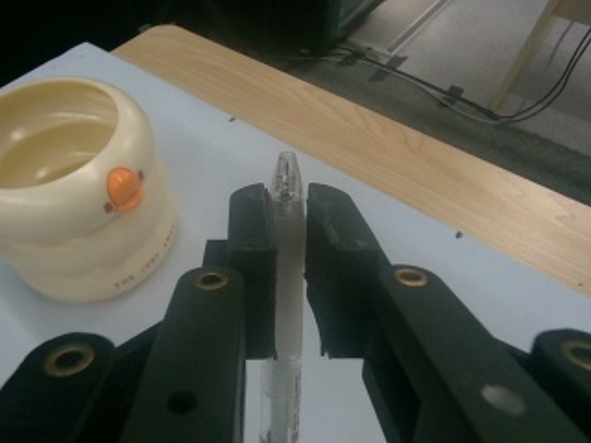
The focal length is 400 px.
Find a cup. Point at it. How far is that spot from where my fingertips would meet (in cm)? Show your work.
Where the fingertips would meet: pixel (289, 244), depth ~ 11.2 cm
Cup: pixel (56, 189), depth ~ 17.2 cm
Forward = object depth - fingertip depth = 17.2 - 11.2 = 6.0 cm
Right of the fingertips ~ -9.6 cm
Down from the fingertips ~ -2.0 cm
Total distance = sqrt(forward**2 + right**2 + down**2) = sqrt(6.0**2 + (-9.6)**2 + (-2.0)**2) = 11.5 cm
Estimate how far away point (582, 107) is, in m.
1.395
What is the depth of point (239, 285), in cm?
7.3
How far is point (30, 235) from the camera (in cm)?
17.9
